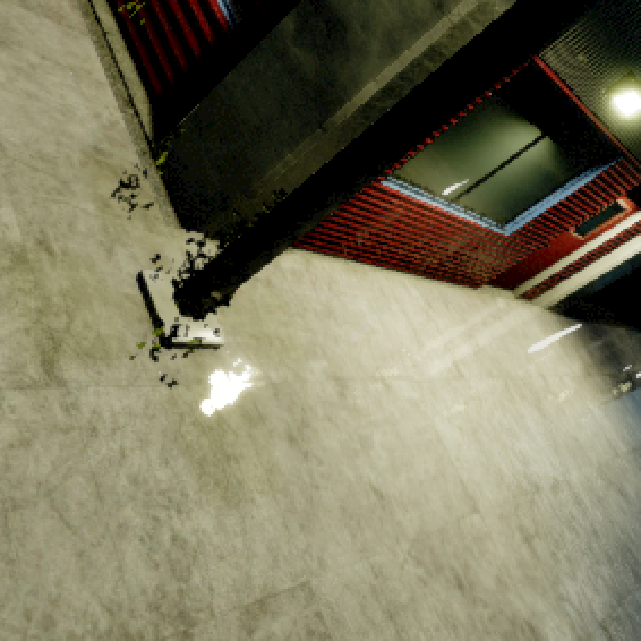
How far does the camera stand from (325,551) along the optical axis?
448cm

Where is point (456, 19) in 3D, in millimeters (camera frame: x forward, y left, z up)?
(4316, -807, 1823)

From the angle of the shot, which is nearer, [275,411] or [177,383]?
[177,383]

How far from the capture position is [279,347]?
5.31 m

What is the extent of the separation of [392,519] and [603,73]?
13.3 ft

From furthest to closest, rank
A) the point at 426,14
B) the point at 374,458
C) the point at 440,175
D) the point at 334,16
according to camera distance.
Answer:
the point at 440,175, the point at 374,458, the point at 334,16, the point at 426,14

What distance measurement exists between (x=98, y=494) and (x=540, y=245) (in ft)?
24.9

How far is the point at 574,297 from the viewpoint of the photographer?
39.9ft

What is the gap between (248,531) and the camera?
4057mm

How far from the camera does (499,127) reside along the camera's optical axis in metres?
6.53

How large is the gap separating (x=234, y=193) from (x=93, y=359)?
1849mm

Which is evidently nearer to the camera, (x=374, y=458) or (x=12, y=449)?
(x=12, y=449)

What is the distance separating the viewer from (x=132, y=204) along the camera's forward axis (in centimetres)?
464

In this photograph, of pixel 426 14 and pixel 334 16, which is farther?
pixel 334 16

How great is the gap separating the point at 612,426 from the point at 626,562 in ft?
10.2

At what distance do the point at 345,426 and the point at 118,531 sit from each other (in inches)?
91.5

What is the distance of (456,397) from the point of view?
7.29 meters

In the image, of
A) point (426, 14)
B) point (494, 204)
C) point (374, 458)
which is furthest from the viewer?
point (494, 204)

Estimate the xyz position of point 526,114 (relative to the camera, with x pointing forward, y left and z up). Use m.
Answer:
(6.52, -1.82, 1.86)

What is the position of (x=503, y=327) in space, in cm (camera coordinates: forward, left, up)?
(979, -238, -5)

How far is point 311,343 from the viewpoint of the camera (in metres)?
5.70

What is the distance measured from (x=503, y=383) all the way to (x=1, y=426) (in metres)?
6.42

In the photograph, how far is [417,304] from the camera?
789 centimetres
